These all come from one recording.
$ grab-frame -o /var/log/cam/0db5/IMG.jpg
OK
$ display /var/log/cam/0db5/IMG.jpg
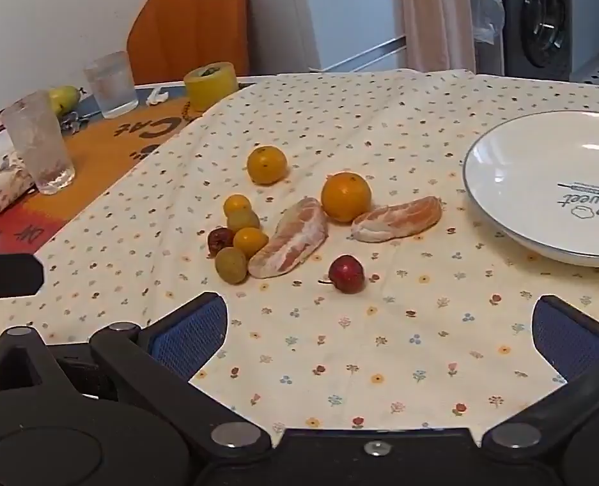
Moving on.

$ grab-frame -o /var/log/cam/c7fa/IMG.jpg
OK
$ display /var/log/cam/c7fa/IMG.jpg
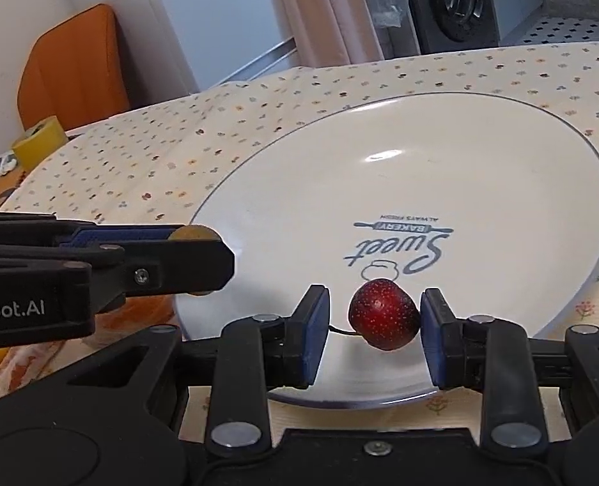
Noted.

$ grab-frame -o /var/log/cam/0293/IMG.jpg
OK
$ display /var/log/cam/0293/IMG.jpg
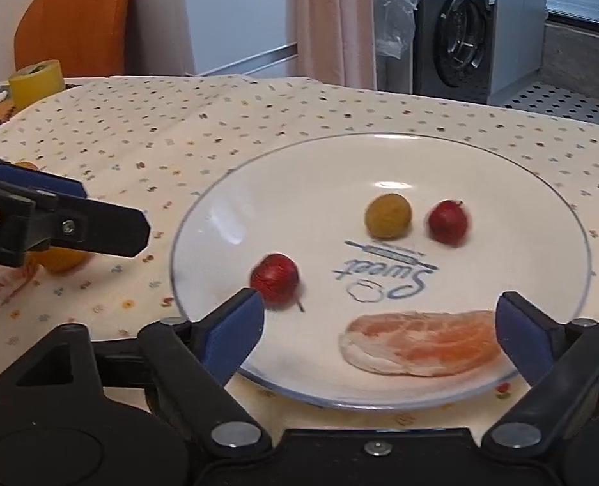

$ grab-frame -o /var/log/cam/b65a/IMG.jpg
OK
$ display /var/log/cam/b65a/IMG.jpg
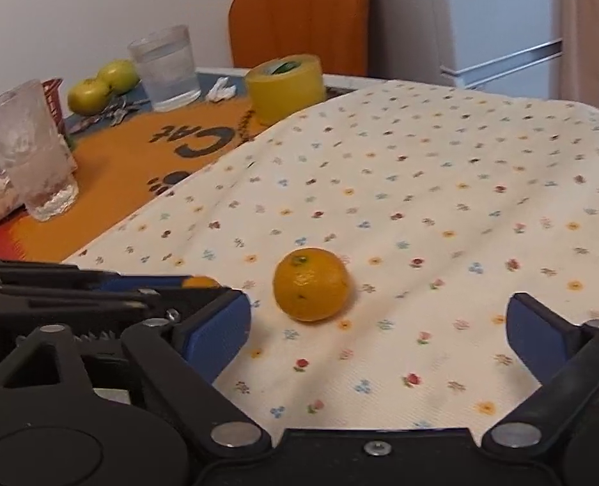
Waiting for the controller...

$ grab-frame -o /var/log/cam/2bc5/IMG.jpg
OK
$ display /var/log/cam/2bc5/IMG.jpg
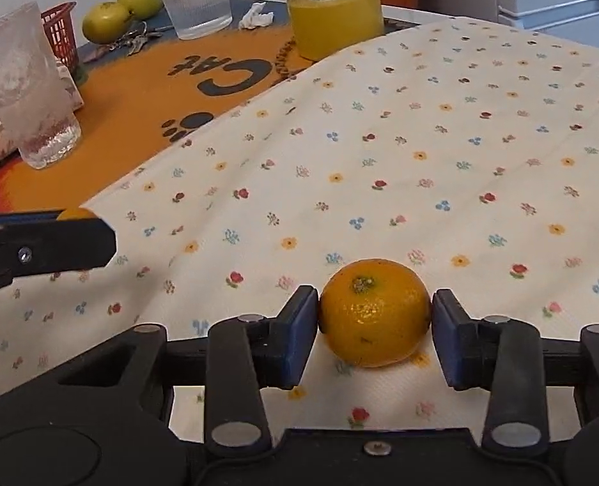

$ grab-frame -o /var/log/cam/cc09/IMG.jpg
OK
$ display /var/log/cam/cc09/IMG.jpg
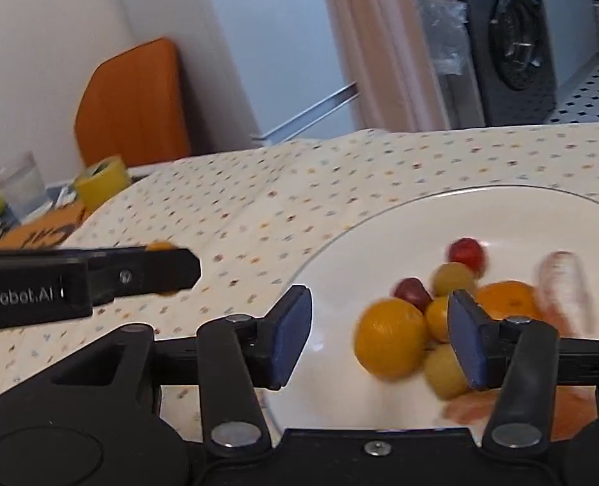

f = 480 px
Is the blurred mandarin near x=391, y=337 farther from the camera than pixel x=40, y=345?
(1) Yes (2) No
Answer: 2
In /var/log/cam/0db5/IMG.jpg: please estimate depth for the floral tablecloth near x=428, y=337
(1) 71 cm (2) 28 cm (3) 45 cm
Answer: 2
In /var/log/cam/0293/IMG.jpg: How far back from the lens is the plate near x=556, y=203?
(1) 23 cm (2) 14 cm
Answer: 1
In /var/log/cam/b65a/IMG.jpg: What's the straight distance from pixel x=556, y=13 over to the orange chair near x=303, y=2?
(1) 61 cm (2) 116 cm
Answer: 1
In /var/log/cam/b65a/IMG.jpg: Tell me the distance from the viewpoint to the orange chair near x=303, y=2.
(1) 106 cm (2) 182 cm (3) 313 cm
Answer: 1
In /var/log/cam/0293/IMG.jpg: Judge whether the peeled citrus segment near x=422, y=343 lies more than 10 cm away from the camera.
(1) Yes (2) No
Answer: 1
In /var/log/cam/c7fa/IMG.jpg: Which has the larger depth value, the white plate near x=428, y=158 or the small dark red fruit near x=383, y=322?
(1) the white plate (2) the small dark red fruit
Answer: 1
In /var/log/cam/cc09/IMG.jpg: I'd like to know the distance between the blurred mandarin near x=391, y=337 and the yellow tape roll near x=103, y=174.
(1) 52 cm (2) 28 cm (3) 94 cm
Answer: 1
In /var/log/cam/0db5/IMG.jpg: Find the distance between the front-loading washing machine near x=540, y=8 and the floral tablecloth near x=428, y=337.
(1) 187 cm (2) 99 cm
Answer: 1
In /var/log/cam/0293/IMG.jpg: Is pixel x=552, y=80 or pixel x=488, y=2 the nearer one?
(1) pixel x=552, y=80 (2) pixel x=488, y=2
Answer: 2
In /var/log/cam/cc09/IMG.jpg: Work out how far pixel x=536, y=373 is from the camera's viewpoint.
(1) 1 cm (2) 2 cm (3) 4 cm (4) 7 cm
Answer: 4
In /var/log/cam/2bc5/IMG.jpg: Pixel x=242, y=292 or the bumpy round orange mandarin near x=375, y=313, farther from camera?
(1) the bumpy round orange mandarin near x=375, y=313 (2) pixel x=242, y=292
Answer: 2
